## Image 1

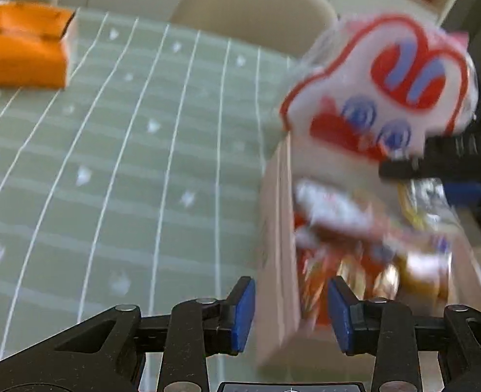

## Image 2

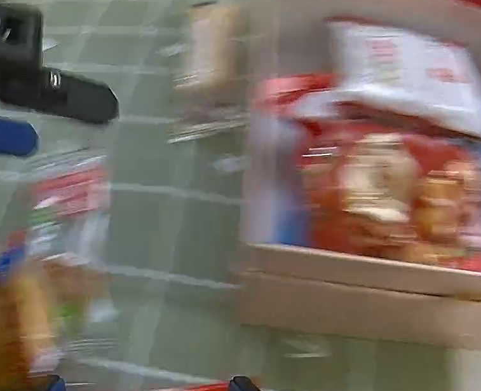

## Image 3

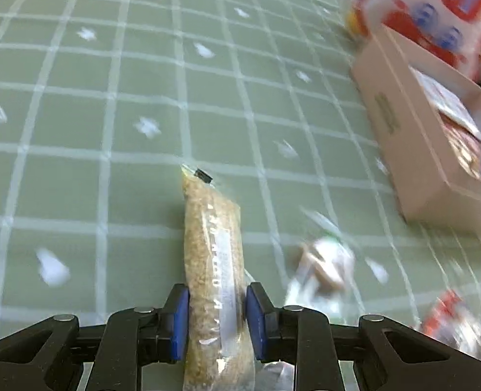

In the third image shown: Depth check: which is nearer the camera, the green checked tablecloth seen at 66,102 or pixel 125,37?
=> The green checked tablecloth seen at 66,102
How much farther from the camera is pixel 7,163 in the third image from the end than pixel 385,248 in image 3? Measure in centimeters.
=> 4.7cm
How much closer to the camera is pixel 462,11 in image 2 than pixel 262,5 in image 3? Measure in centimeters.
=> 12.4cm
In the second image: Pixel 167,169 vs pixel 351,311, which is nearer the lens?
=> Pixel 351,311
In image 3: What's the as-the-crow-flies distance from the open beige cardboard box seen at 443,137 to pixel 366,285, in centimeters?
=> 12.9cm
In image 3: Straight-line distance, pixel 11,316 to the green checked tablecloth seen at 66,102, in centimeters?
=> 13.6cm
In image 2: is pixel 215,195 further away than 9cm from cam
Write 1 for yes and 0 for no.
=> 1
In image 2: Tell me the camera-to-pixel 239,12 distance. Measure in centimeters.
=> 33.8cm
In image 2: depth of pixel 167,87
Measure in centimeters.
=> 28.0cm
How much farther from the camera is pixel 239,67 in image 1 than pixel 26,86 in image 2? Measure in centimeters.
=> 38.1cm
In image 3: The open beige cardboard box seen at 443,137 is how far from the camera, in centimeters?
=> 24.8cm
